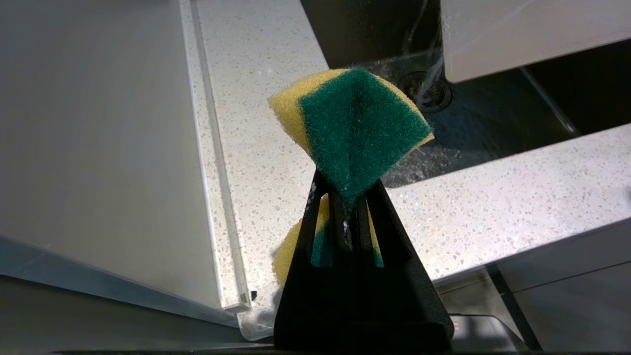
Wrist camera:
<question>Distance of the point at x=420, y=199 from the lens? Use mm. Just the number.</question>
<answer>333</answer>
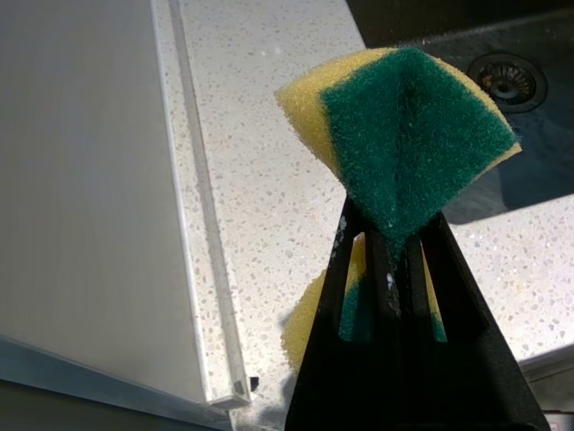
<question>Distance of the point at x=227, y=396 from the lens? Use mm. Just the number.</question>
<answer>285</answer>
